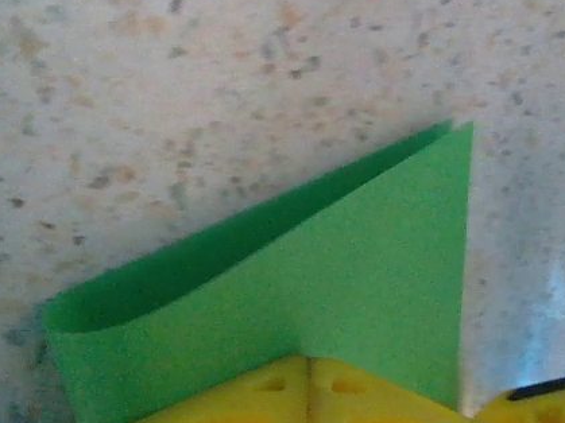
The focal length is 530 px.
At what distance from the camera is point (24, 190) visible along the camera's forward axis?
0.067 meters

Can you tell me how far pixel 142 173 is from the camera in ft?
0.250

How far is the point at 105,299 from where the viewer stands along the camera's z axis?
3.02 inches

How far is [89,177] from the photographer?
72 mm

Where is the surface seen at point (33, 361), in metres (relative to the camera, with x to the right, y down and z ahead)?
(-0.034, 0.020, 0.073)

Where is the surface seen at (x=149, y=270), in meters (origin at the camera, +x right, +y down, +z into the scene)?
(-0.020, 0.009, 0.080)

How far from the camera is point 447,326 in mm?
134

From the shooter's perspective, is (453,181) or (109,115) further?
(453,181)

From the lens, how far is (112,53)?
0.069m

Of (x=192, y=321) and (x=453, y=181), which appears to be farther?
(x=453, y=181)

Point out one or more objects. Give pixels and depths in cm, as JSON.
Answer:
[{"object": "sheet", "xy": [328, 279], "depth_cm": 9.8}]

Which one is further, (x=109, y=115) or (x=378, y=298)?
(x=378, y=298)

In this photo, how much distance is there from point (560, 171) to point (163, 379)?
14.2cm

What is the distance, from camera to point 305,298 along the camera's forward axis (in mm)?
95

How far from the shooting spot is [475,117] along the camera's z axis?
127 millimetres

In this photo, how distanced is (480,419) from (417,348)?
0.162ft

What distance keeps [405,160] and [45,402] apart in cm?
7.6

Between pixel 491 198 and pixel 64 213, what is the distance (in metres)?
0.111
